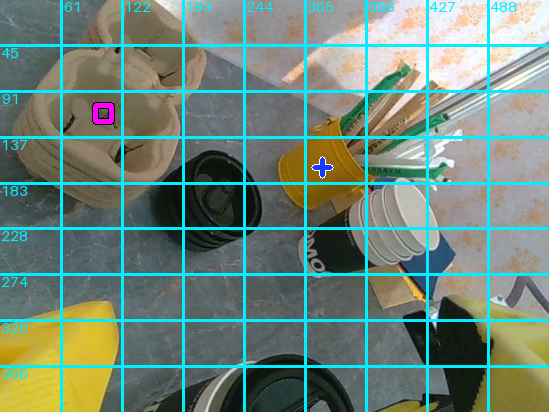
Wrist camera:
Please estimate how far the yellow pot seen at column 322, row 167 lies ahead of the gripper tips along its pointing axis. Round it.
40 cm

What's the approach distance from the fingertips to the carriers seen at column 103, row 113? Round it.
26 cm

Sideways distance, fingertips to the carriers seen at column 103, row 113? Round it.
15 cm left

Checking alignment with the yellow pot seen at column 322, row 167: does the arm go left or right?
Right

